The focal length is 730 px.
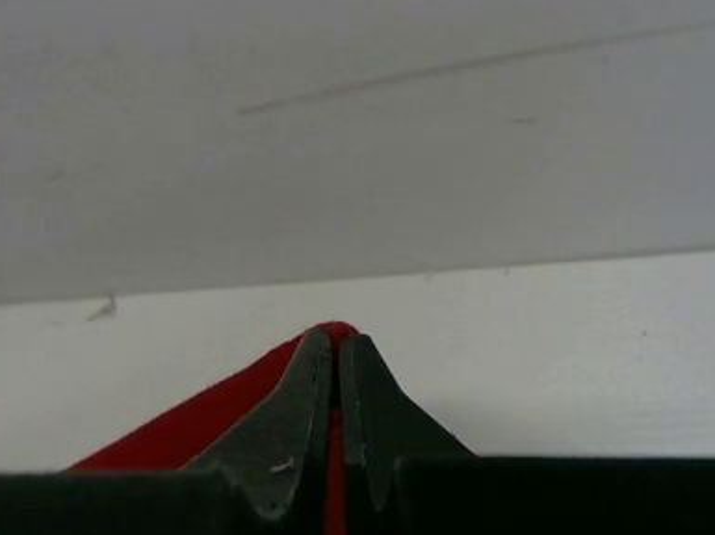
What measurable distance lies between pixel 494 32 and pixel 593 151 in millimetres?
71

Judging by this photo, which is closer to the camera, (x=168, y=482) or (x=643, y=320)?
(x=168, y=482)

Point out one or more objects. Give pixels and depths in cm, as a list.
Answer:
- white wall (335, 10): 19.9 cm

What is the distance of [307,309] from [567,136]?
0.160 m

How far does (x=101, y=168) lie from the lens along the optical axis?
27.6 cm

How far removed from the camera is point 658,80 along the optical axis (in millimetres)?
220

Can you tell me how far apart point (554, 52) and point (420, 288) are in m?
0.156

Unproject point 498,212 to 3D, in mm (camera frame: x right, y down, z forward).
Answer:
(57, -22, 294)

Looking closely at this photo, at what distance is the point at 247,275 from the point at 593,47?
0.667 ft

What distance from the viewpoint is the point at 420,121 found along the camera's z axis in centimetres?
24.2

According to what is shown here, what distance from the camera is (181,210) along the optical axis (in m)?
0.302

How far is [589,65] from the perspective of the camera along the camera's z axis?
21.6 cm

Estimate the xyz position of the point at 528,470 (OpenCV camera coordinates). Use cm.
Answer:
(0.8, 1.0, 3.5)

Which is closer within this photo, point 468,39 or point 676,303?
point 468,39

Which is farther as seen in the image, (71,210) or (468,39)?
(71,210)

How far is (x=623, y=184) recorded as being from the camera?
0.273m

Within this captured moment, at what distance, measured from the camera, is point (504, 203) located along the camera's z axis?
288 millimetres

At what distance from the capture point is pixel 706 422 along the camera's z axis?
29.3 centimetres
